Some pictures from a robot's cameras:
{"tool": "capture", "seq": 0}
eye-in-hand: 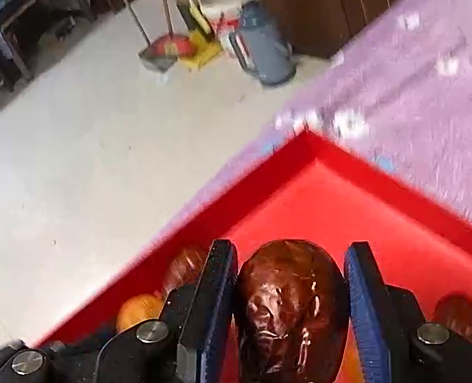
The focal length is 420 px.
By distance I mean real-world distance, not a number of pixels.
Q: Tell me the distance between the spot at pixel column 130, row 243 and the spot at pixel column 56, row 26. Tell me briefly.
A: My estimate is 301 cm.
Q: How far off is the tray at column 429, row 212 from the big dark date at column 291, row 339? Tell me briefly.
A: I get 14 cm.
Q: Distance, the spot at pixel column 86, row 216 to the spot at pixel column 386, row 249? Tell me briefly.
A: ~159 cm
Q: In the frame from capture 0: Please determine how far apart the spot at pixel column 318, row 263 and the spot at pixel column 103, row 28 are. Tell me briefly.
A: About 354 cm apart.
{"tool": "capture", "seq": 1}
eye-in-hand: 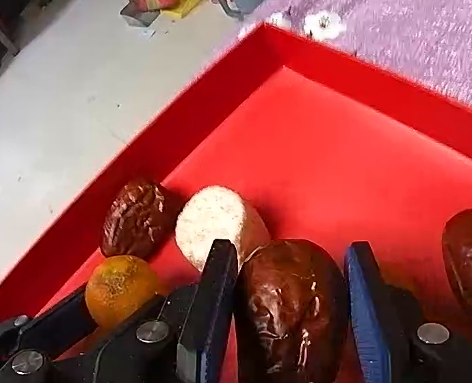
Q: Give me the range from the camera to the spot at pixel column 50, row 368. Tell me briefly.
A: Somewhere near 7 cm.
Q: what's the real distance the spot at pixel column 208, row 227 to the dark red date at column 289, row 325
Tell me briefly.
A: ~7 cm
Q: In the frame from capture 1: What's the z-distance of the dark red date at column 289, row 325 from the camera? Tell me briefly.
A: About 10 cm from the camera.
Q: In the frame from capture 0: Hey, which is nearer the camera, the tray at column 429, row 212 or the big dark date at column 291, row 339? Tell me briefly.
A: It looks like the big dark date is nearer.
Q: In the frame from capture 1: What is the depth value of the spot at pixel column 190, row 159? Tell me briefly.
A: Its depth is about 23 cm.
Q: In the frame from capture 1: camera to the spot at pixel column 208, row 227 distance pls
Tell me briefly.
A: 16 cm.
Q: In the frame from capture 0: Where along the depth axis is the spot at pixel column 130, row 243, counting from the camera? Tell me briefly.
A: It's roughly 146 cm from the lens.
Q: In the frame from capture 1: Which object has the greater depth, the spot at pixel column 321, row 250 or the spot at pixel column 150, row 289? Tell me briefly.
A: It's the spot at pixel column 150, row 289.
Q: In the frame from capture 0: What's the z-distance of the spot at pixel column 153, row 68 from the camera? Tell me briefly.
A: The depth is 226 cm.
